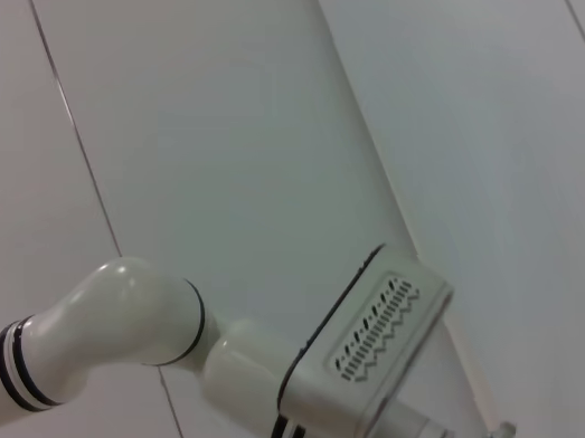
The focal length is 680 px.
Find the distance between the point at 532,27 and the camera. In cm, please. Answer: 67.5 cm
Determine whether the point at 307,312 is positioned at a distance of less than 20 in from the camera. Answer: no
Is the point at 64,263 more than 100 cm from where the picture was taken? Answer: no
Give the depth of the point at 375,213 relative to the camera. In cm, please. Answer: 94.8 cm
